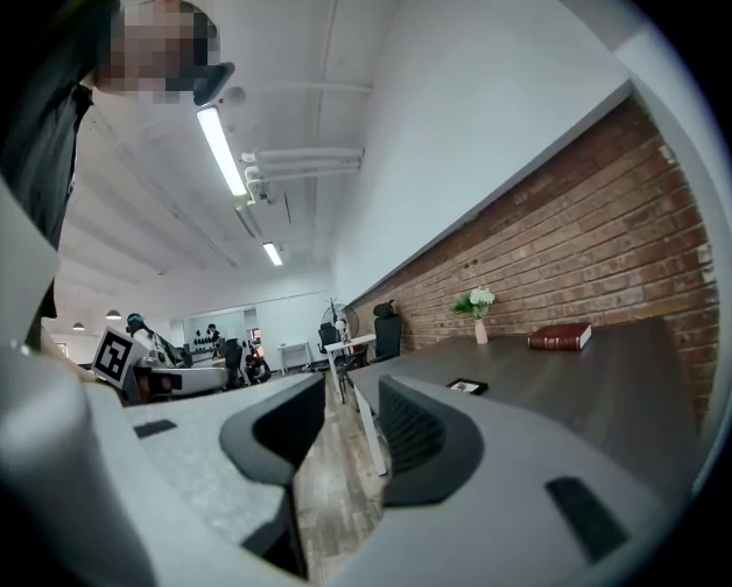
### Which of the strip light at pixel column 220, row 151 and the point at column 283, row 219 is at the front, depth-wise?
the strip light at pixel column 220, row 151

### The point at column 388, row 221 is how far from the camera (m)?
1.60 m

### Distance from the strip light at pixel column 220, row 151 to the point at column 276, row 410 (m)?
2.34 m

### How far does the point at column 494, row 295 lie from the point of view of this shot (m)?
0.89 m

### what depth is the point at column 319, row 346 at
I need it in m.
4.80 m

